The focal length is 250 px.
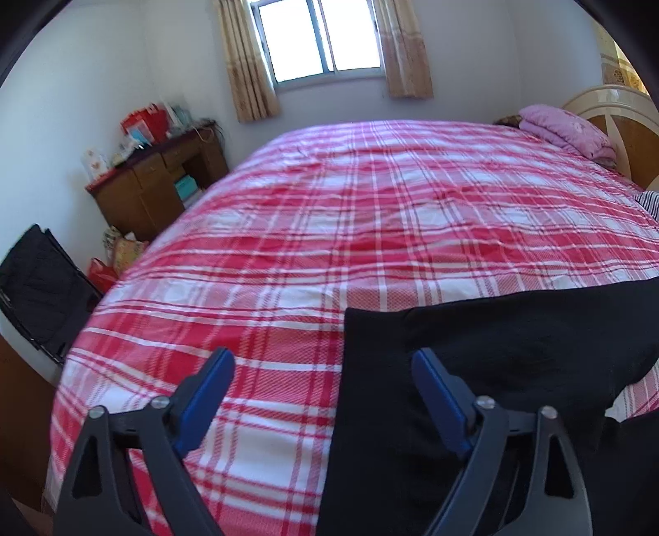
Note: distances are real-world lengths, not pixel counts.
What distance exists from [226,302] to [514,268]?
1.109ft

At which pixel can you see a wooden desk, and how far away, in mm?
[160,181], 1347 mm

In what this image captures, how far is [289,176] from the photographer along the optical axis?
532mm

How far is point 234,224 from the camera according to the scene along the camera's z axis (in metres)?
0.392

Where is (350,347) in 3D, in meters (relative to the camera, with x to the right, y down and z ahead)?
(0.024, 0.055, 0.206)

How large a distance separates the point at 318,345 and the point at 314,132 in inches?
44.74

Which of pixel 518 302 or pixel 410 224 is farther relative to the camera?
pixel 410 224

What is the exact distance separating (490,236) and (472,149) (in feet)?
1.701

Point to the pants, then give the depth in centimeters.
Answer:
(494, 350), 17.4 centimeters

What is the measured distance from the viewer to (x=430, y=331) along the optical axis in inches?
8.02

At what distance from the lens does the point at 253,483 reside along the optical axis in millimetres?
127

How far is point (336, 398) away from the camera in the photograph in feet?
0.570

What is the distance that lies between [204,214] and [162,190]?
4.428 ft

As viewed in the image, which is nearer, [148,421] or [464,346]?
[148,421]

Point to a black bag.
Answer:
[37, 288]

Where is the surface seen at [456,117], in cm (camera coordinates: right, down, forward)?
(114.0, -138.4, 156.7)

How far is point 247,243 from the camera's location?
1.155 ft

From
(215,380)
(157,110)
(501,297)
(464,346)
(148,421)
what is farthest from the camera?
(157,110)

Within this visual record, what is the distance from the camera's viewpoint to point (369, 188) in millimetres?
445

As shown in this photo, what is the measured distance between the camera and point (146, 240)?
56.26 inches
